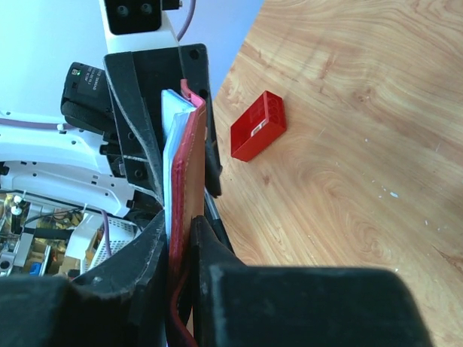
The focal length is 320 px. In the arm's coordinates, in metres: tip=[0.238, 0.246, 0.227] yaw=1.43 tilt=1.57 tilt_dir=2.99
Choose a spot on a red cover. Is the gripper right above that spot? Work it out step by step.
Red cover: pixel (188, 163)
Going straight down, the gripper lands at: (443, 299)
Gap right in the picture: about 0.038 m (as if seen from straight overhead; perspective puts the point's pixel left of the landing spot)
Gap up in the picture: about -0.005 m (as if seen from straight overhead; perspective puts the point's pixel above the landing spot)
Picture right, in the arm's axes = (cos(yaw), sin(yaw)) = (cos(1.43), sin(1.43)) = (0.140, 0.990)
Picture up, in the arm's axes = (-sin(yaw), cos(yaw)) = (-0.990, 0.140)
Move = gap right * picture right + gap up * picture up = 0.038 * (0.140, 0.990) + (-0.005) * (-0.990, 0.140) = (0.010, 0.037) m
Goal = tip + move = (0.238, 0.246) + (0.010, 0.037) = (0.248, 0.283) m
Distance to move = sqrt(0.010^2 + 0.037^2) = 0.038 m
Lined up (within 0.02 m)? 0.038 >= 0.02, so no
